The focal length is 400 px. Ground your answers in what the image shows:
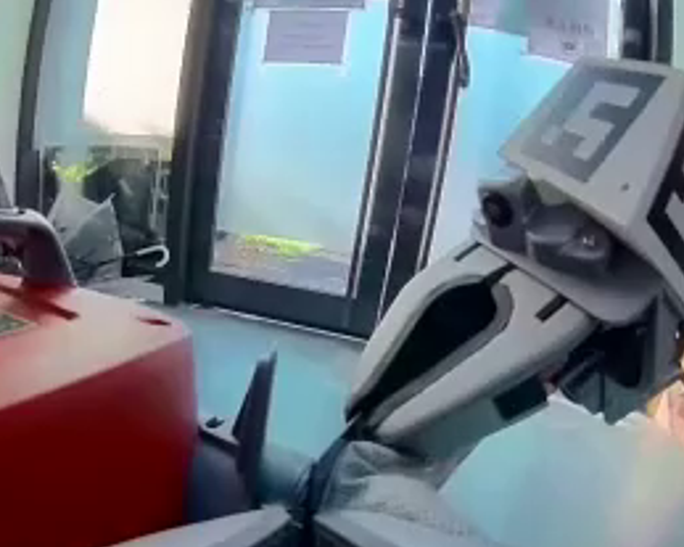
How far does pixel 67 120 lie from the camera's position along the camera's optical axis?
62.76 inches

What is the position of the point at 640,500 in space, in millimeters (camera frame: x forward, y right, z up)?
(785, 760, -537)

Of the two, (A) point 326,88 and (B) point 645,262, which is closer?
(B) point 645,262

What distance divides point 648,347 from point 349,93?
1387mm

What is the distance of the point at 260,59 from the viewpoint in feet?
4.59

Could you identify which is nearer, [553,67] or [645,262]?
[645,262]

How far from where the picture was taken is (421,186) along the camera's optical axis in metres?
1.36

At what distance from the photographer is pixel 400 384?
0.19 meters

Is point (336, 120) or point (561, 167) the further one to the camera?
point (336, 120)

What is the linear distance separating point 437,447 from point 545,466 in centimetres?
98.0

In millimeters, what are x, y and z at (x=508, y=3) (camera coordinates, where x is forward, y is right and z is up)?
(1232, 575, 932)

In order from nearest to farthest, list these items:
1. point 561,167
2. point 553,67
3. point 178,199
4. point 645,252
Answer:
point 645,252 → point 561,167 → point 553,67 → point 178,199

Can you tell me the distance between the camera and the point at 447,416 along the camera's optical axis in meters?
0.15

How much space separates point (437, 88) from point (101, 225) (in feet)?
4.23

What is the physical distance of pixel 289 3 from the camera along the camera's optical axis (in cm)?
134.6

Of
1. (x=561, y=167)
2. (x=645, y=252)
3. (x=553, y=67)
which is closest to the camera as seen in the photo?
(x=645, y=252)

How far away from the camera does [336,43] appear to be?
52.78 inches

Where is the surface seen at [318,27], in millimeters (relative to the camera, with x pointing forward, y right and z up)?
(1345, -72, 882)

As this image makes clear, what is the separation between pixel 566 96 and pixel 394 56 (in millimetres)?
1303

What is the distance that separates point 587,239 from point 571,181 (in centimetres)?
2.3

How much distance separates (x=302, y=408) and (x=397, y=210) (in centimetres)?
74.5

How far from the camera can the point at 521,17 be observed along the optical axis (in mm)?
1232

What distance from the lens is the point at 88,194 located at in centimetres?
175.7
